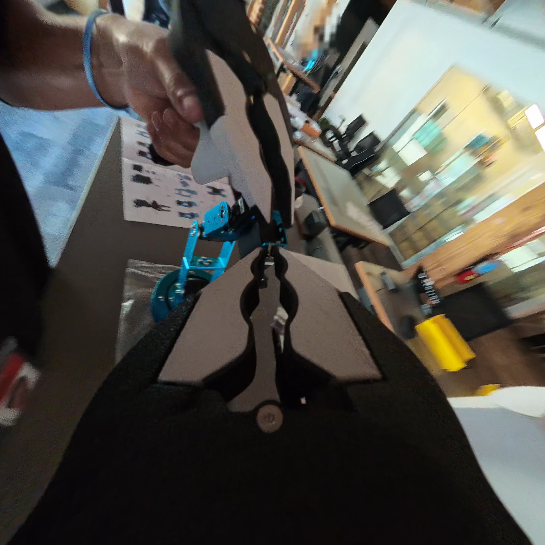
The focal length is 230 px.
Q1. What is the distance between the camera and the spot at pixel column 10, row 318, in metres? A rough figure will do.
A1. Around 0.25 metres.

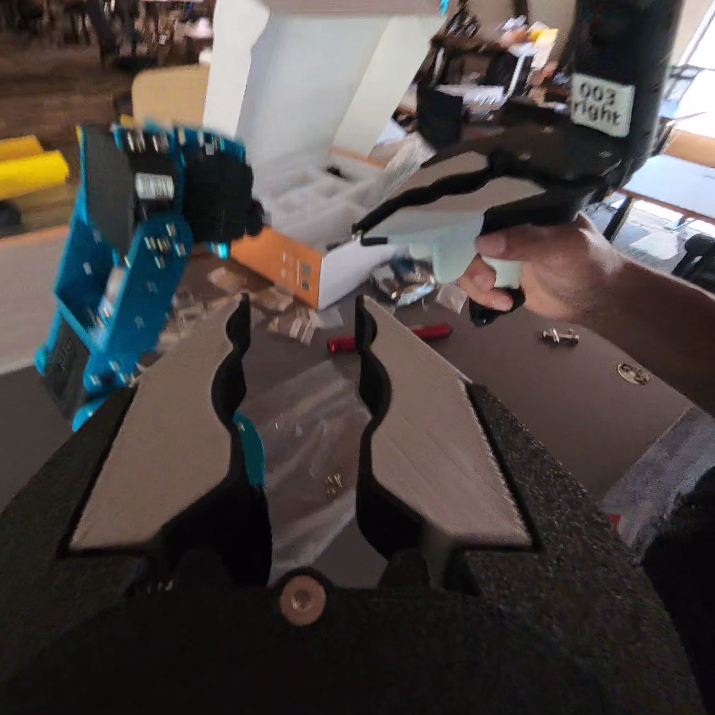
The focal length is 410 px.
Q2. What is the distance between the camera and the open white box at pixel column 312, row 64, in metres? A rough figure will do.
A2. Around 0.57 metres.

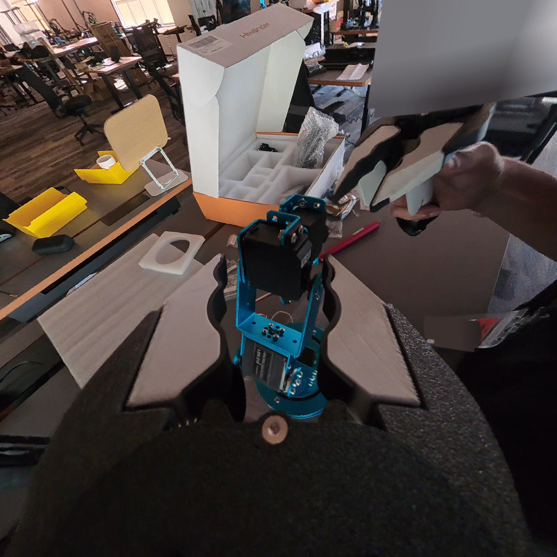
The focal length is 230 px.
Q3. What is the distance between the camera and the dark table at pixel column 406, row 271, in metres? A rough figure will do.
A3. Around 0.46 metres.

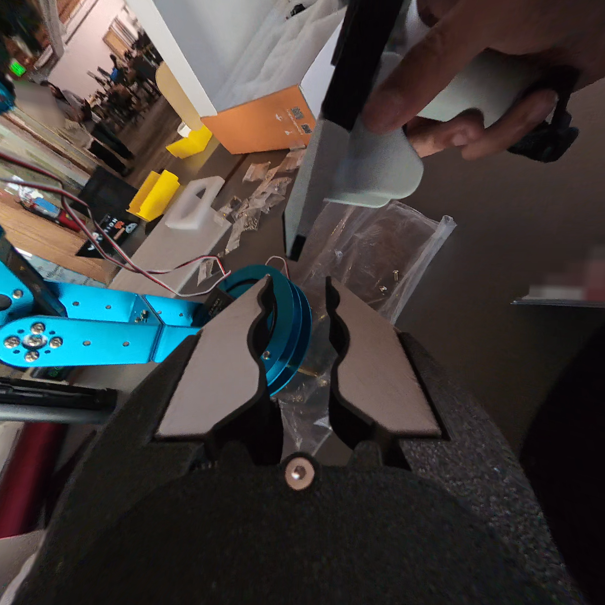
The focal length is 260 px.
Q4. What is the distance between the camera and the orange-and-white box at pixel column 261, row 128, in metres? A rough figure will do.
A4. Around 0.43 metres.

